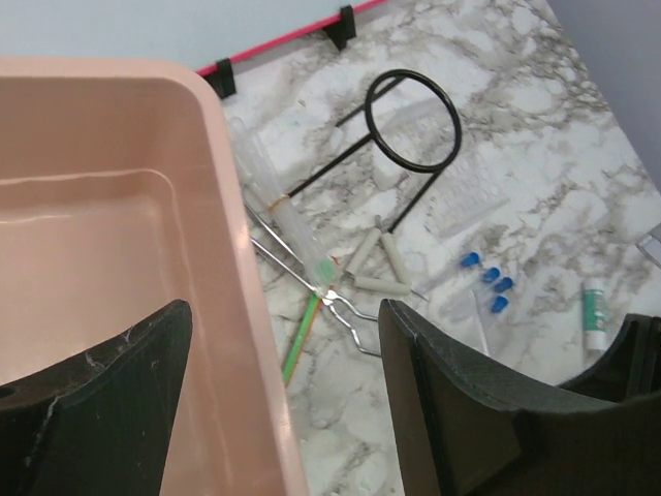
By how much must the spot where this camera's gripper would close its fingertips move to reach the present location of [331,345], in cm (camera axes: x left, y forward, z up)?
(-1.5, 23.9, -6.4)

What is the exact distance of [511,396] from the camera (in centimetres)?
7.0

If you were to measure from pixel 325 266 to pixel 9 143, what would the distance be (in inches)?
9.74

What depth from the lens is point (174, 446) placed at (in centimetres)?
31.4

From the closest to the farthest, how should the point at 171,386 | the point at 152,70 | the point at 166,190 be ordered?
the point at 171,386 → the point at 152,70 → the point at 166,190

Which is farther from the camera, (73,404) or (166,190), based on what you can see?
(166,190)

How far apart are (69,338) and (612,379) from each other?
35.1cm

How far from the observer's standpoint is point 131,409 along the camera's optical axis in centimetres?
9.3

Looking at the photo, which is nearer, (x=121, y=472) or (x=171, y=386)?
(x=121, y=472)

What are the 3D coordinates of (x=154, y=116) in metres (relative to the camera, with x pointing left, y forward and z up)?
(0.099, 0.247, 0.074)

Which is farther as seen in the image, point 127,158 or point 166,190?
point 166,190

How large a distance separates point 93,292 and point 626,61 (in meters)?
0.734

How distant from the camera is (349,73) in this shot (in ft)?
1.555

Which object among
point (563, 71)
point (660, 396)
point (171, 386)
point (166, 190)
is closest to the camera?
point (660, 396)

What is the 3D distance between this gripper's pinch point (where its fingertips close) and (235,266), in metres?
0.083

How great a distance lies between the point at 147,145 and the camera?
0.892 feet

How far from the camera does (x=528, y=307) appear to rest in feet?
1.614

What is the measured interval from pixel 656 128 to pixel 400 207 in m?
0.454

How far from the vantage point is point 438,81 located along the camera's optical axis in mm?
526

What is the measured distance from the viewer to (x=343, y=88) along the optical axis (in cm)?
46.6

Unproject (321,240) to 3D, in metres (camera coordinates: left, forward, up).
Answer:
(0.009, 0.410, 0.007)

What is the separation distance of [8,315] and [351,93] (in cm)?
36.4

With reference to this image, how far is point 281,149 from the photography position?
0.417m

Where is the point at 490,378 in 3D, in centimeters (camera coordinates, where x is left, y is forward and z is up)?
(-2.9, 8.3, -2.4)

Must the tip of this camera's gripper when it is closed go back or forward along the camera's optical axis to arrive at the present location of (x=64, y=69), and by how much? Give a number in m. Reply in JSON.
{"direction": "forward", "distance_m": 0.062}

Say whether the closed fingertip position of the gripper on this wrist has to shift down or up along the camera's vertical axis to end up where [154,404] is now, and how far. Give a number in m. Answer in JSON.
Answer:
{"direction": "down", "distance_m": 0.018}

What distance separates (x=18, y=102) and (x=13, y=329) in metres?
0.162
